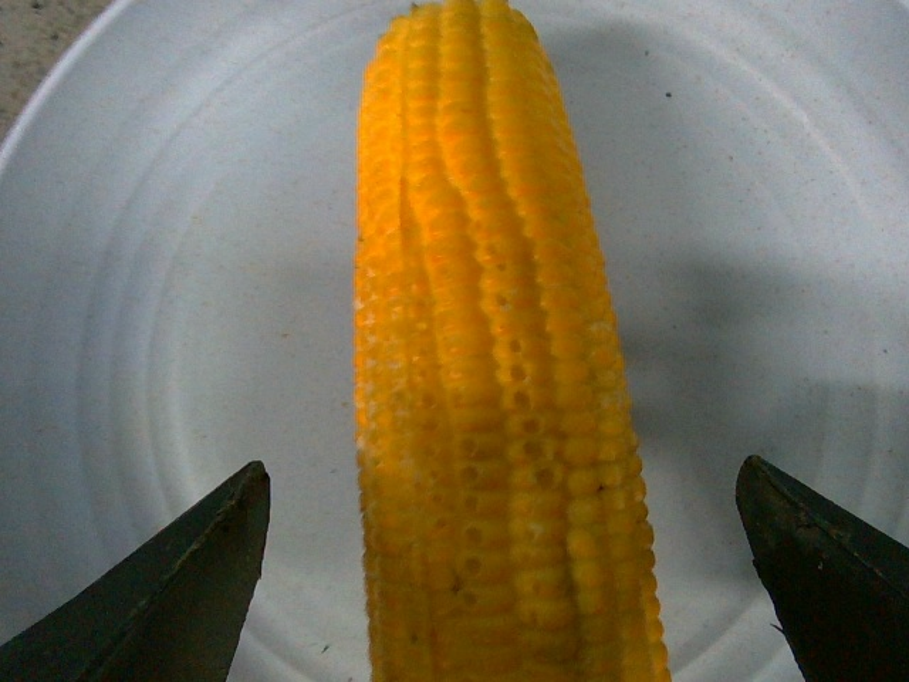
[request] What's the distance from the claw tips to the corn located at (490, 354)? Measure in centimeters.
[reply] 3.0 centimeters
